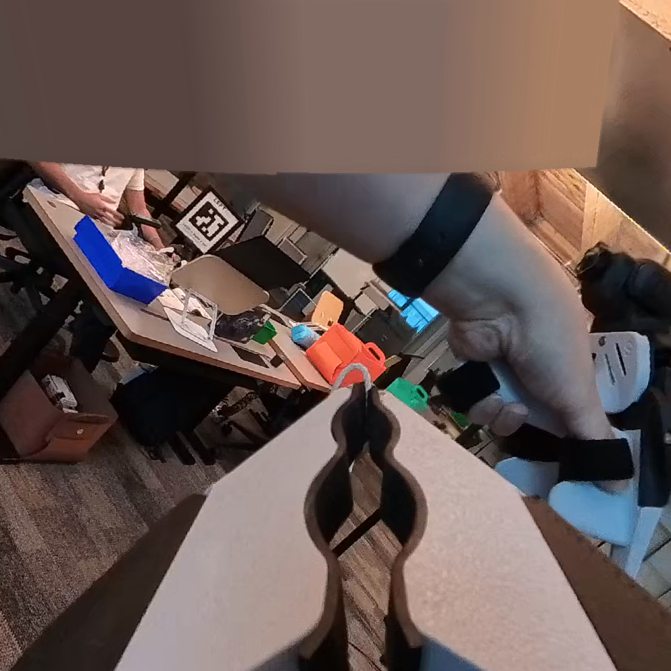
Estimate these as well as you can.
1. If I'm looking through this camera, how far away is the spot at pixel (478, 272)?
Looks like 25.5 cm.
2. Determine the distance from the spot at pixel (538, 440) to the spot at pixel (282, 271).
Looks like 185.4 cm.
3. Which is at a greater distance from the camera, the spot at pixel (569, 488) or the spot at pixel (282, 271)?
The spot at pixel (282, 271) is the farther one.
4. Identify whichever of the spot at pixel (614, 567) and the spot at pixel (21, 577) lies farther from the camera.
The spot at pixel (21, 577) is the farther one.
